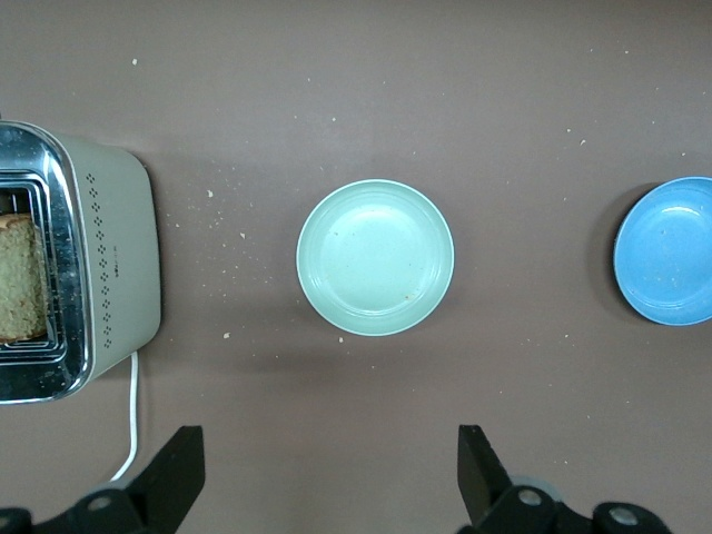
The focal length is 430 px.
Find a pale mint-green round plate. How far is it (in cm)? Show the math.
Location: (374, 249)
Edge pixels: (297, 257), (453, 257)
Size in the image = 453 - 297 = 156 px
Actual size: about 19.8 cm
Distance from the camera = focal length * actual size / size in the image = 430 * 19.8 / 156 = 54.6 cm
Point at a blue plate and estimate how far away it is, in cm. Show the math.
Location: (663, 244)
Edge pixels: (663, 185), (663, 323)
Size in the image = 323 - 185 = 138 px
Actual size: about 18.4 cm
Distance from the camera = focal length * actual size / size in the image = 430 * 18.4 / 138 = 57.3 cm
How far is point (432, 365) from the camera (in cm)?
59.1
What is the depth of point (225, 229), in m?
0.551
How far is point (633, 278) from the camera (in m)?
0.574
